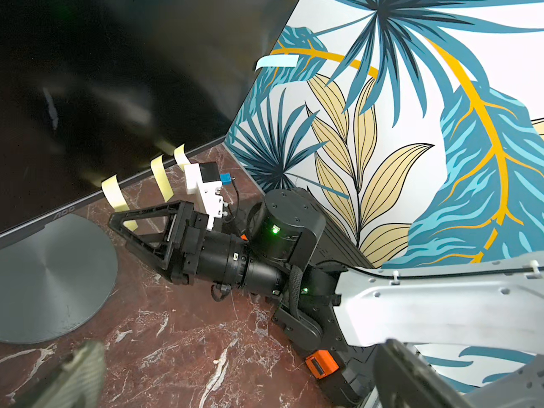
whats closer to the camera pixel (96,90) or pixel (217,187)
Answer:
Pixel (96,90)
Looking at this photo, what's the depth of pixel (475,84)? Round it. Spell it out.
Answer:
Fifty-two centimetres
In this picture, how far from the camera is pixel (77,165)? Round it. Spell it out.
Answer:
Twenty-six centimetres
